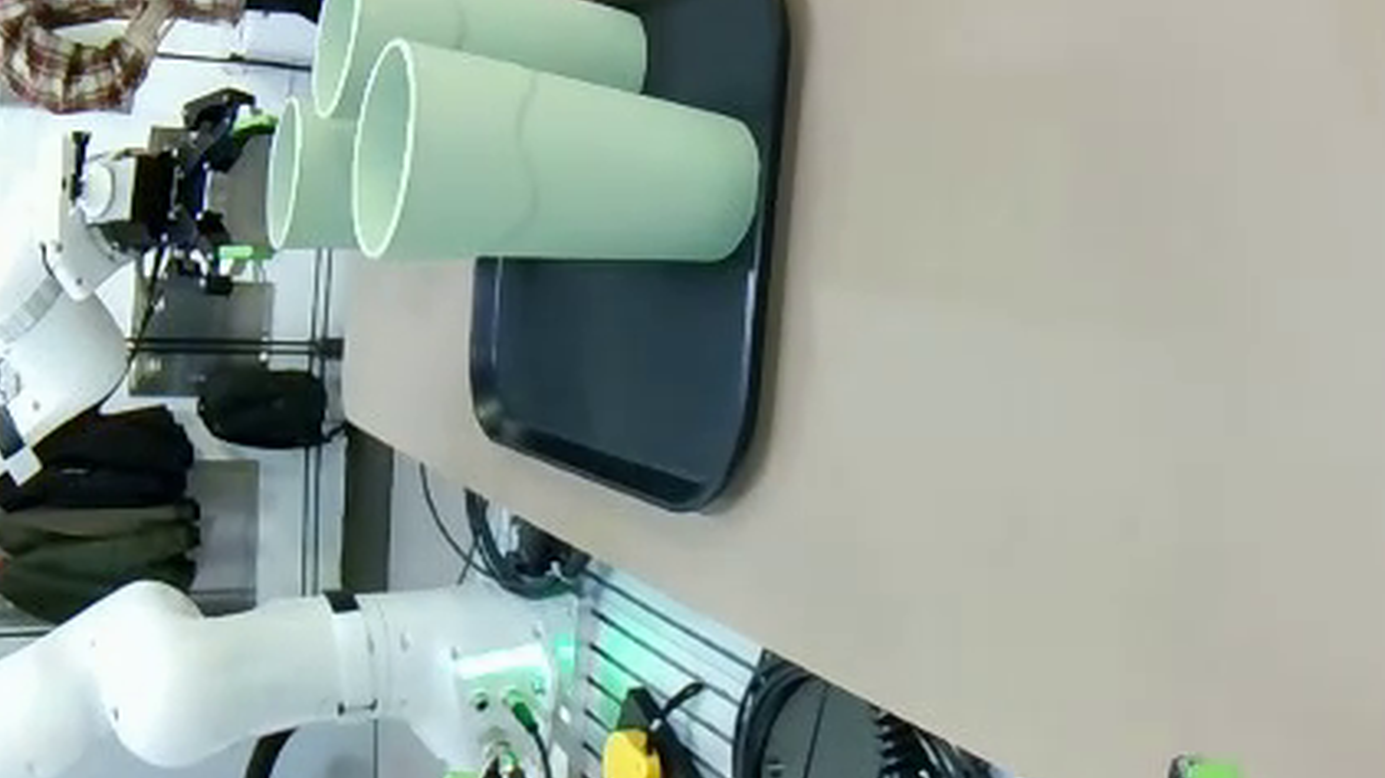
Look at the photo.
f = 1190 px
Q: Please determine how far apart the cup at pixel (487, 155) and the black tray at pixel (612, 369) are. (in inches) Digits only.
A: 8.2
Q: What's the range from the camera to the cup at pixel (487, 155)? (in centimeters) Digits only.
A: 42.2
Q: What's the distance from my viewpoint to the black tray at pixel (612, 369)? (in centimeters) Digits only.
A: 62.0
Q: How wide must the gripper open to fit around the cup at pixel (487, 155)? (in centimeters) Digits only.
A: 7.3
